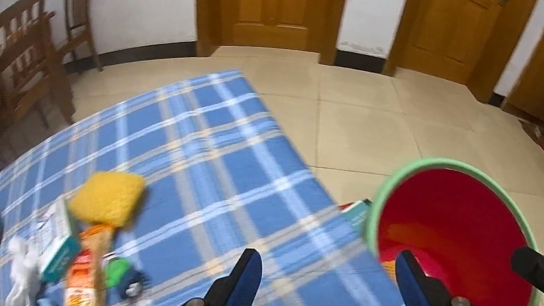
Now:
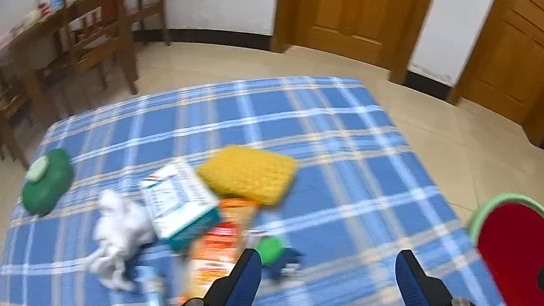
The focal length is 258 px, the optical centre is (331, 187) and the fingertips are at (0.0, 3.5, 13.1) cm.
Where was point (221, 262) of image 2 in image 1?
[82, 288]
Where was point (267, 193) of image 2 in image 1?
[115, 215]
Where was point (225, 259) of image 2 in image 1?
[84, 285]
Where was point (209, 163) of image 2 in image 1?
[78, 196]
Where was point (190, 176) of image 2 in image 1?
[61, 211]
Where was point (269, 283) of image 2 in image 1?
[124, 305]
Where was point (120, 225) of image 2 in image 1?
[21, 266]
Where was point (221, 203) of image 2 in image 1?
[85, 232]
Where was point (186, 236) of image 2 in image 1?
[55, 268]
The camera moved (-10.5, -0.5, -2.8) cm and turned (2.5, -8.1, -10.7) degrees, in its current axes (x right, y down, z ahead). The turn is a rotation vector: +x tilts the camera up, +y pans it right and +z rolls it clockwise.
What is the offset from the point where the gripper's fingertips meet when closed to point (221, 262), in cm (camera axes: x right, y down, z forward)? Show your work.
Match in image 1: (82, 288)
Lens distortion: too large to triangulate
Depth by eye: about 16.3 cm
Right of the camera: about -7.7 cm
Down from the camera: about 5.3 cm
Offset = (right, down, depth) - fingertips = (-7.7, 5.3, 16.3) - (0.0, 3.5, 13.1) = (-7.7, 1.8, 3.2) cm
Is that point where the fingertips would close? no
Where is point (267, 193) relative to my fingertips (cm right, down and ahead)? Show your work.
Match in image 1: (115, 215)
Lens distortion: too large to triangulate
Depth by eye: about 20.8 cm
Right of the camera = (x - centre x) * depth / focal length = (267 - 331) * 20.8 / 258 = -5.2 cm
Down from the camera = (y - centre y) * depth / focal length = (193 - 187) * 20.8 / 258 = 0.5 cm
Offset = (right, down, depth) - fingertips = (-5.2, 0.5, 20.8) - (0.0, 3.5, 13.1) = (-5.2, -3.0, 7.7) cm
Is that point where the fingertips would close? no
